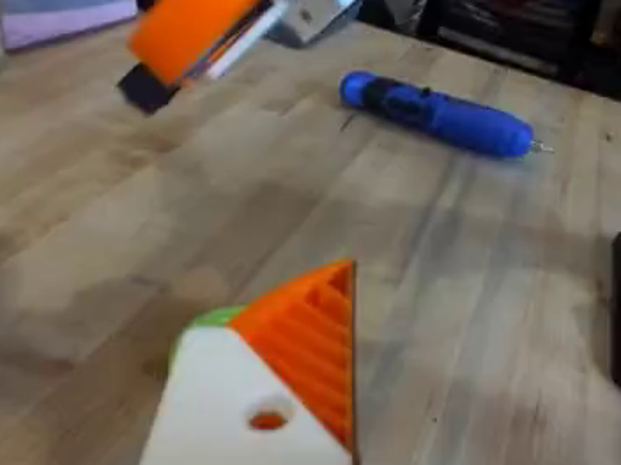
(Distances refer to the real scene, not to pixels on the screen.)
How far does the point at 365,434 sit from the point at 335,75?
530 millimetres

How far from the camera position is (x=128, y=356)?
1.222 feet

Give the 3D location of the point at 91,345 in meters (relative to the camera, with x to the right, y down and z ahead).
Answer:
(-0.125, 0.065, 0.375)

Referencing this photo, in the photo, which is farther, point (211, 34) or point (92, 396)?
point (92, 396)

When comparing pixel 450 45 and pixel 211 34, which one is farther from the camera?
pixel 450 45

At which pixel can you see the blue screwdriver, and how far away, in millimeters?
(441, 112), 664 millimeters

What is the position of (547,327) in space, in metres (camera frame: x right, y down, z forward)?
(0.170, 0.068, 0.451)

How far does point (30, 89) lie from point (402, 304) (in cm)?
41.9

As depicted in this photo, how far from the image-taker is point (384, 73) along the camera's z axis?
32.25 inches

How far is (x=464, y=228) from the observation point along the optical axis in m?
0.542

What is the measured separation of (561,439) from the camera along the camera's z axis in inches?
14.42

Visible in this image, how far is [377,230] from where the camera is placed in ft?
1.709

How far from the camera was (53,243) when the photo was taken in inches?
17.59

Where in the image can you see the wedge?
(213, 319)

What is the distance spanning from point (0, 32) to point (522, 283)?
0.540 metres

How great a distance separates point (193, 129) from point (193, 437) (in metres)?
0.532

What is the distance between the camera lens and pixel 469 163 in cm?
64.8

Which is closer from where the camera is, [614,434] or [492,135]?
[614,434]

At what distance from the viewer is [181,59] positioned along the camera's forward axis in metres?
0.252
